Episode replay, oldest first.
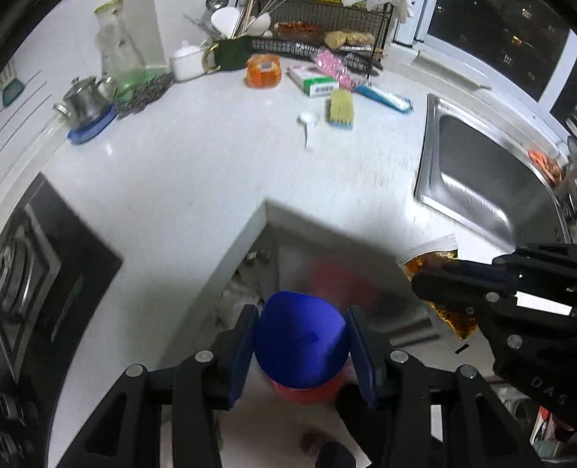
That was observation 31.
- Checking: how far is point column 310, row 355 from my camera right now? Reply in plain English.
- The camera is separated from point column 310, row 355 by 3.5 inches.
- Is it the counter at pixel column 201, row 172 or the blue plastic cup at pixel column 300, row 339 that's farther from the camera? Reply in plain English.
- Of the counter at pixel column 201, row 172 and the blue plastic cup at pixel column 300, row 339, the one sitting further away is the counter.
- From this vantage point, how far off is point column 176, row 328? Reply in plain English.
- The camera's distance to point column 176, row 328 comes out to 7.0 inches.
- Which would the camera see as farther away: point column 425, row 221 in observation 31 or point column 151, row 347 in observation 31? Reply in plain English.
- Comparing how far point column 425, row 221 in observation 31 and point column 151, row 347 in observation 31 are from the camera, the farther is point column 425, row 221 in observation 31.
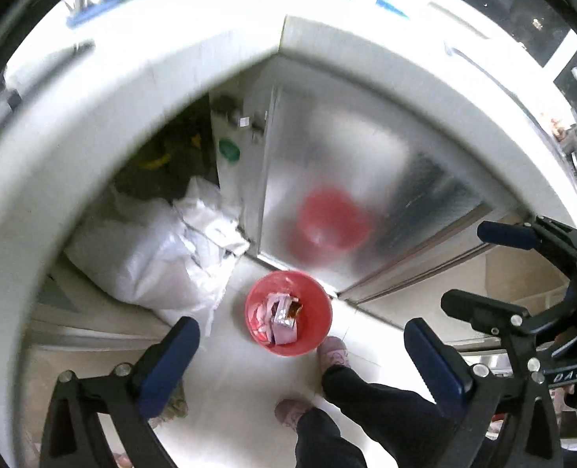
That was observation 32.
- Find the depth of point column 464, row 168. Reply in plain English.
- The camera depth at point column 464, row 168 is 7.7 inches.
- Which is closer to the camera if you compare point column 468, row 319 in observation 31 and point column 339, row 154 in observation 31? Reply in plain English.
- Between point column 468, row 319 in observation 31 and point column 339, row 154 in observation 31, the one more in the foreground is point column 468, row 319 in observation 31.
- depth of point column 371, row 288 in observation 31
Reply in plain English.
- Point column 371, row 288 in observation 31 is at a depth of 12.3 inches.
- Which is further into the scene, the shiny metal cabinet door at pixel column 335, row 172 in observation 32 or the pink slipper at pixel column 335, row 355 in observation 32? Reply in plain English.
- Of the shiny metal cabinet door at pixel column 335, row 172 in observation 32 and the pink slipper at pixel column 335, row 355 in observation 32, the more remote from the camera is the pink slipper.
